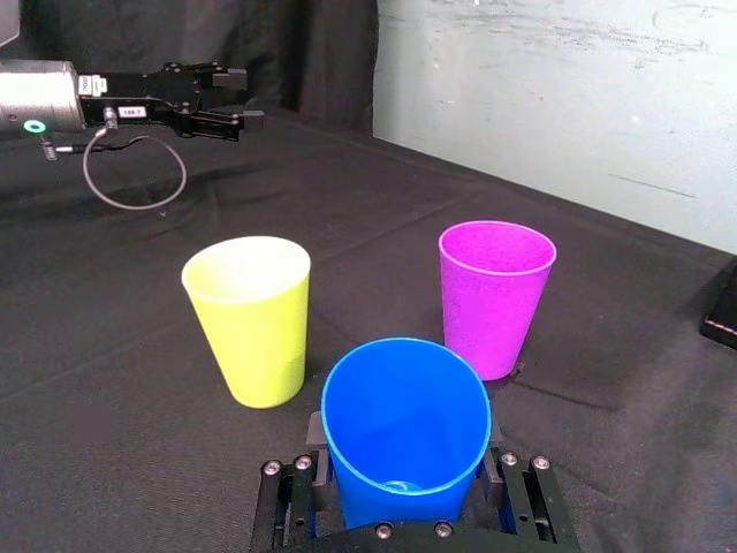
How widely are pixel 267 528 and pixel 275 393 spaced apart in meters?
0.117

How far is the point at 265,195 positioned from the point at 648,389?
41.2 cm

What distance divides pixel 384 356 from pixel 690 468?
17.8cm

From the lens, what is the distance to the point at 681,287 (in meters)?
0.363

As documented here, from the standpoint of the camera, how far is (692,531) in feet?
0.659

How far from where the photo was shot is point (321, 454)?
0.158 metres

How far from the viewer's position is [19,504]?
0.686ft

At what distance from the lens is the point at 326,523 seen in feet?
0.656

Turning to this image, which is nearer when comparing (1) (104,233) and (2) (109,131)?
(2) (109,131)

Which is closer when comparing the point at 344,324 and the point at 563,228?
the point at 344,324

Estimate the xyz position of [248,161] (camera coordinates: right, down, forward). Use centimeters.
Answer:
(-16.8, -16.4, 60.9)

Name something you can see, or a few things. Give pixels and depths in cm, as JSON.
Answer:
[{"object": "blue cup", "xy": [405, 432], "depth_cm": 18.7}, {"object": "purple cup", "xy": [496, 293], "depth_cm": 23.0}, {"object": "yellow-green cup", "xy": [248, 317], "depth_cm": 20.9}]

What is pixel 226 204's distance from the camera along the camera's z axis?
1.617 feet

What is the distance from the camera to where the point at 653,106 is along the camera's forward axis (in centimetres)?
63.0

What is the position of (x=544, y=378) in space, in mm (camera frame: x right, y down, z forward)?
(105, 58, 279)

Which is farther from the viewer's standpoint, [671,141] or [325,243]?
[671,141]

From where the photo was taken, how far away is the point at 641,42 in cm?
61.4

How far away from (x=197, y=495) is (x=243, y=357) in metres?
0.067
